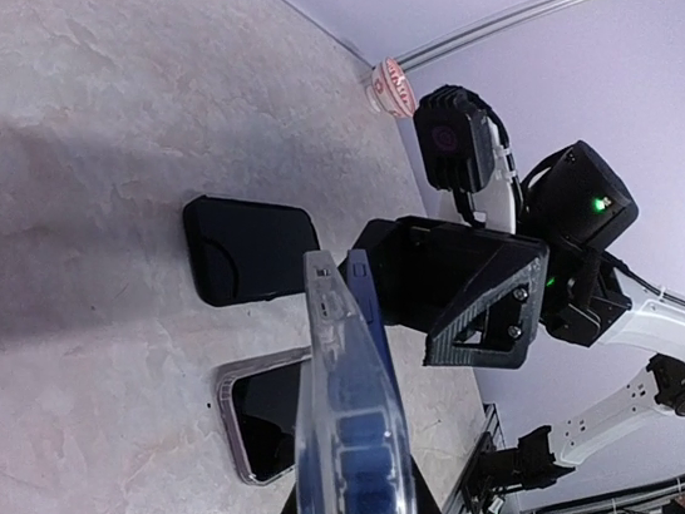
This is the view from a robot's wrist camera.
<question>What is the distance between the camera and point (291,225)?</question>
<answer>~380 mm</answer>
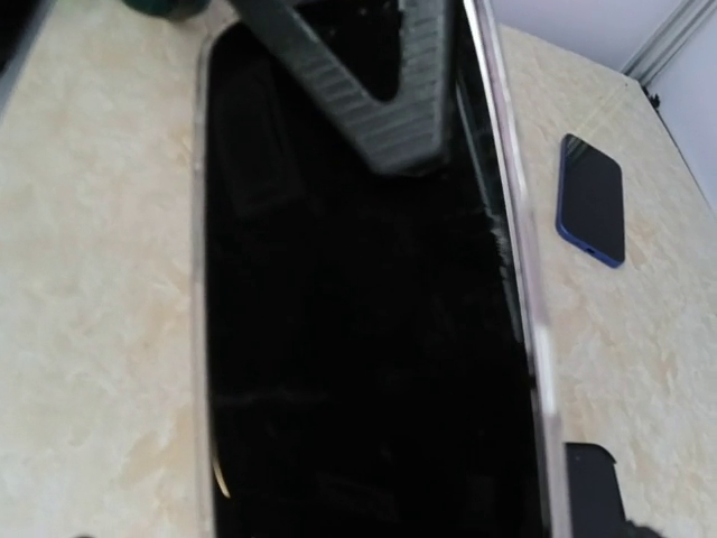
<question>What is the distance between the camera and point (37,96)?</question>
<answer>~328 mm</answer>
